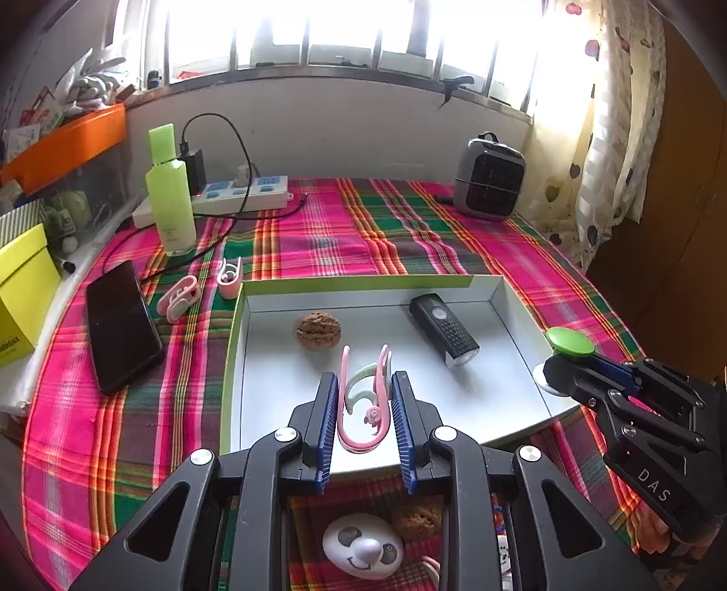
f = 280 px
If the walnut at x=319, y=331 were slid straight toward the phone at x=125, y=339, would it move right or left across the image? Left
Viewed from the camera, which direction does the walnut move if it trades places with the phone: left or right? Left
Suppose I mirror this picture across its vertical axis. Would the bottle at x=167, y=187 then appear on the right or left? Right
